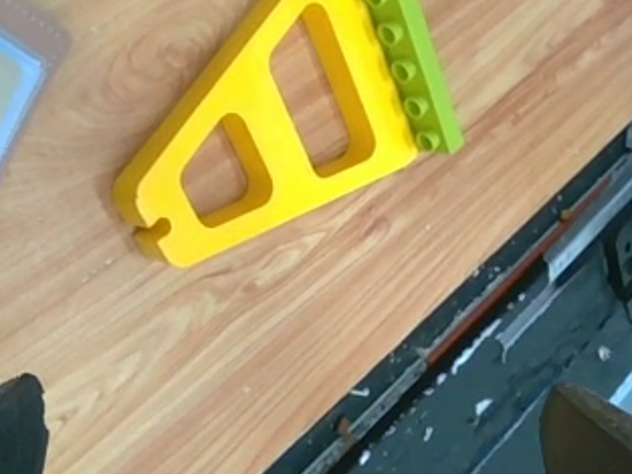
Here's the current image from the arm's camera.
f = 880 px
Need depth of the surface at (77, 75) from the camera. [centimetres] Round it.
Maybe 28 cm.
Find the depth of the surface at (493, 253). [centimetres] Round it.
The depth is 45 cm.
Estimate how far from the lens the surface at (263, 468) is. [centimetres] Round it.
Roughly 36 cm from the viewpoint.
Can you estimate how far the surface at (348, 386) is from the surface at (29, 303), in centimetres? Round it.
Around 16 cm, point to point.
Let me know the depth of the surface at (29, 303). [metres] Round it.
Roughly 0.28 m from the viewpoint.
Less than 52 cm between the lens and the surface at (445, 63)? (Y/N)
Y
